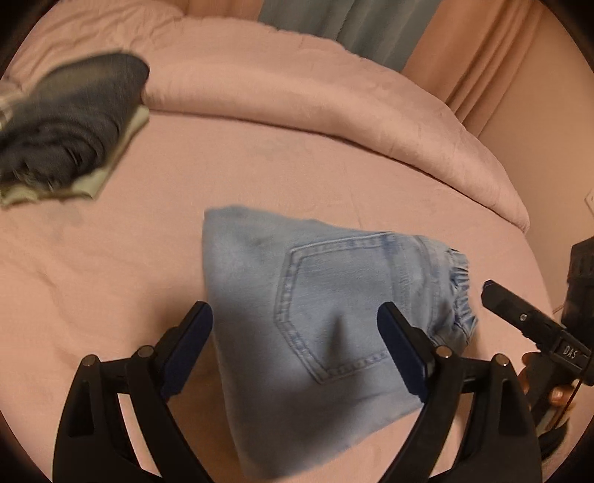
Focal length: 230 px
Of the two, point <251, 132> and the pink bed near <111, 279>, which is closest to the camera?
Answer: the pink bed near <111, 279>
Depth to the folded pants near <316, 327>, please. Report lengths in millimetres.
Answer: 135mm
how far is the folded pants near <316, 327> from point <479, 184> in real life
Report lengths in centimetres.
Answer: 50.9cm
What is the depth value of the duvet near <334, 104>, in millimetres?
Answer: 302mm
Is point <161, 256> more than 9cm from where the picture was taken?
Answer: yes
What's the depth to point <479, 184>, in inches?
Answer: 15.2in
